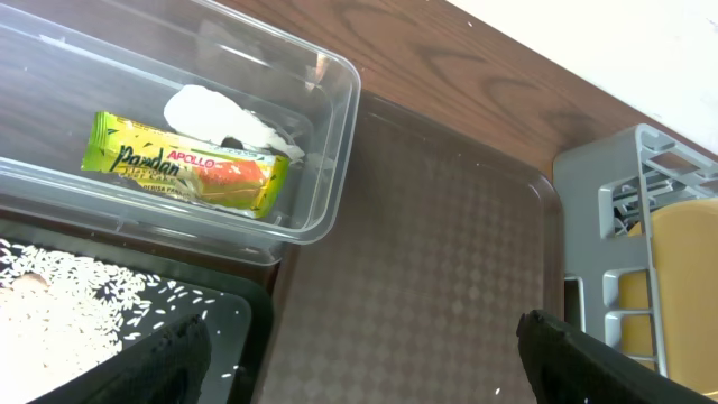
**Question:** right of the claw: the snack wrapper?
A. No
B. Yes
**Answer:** A

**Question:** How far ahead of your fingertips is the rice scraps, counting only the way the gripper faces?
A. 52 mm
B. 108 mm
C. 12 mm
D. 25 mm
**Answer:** B

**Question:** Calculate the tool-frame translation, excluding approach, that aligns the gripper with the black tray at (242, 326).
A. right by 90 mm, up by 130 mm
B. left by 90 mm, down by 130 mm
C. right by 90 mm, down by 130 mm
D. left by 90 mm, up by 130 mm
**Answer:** B

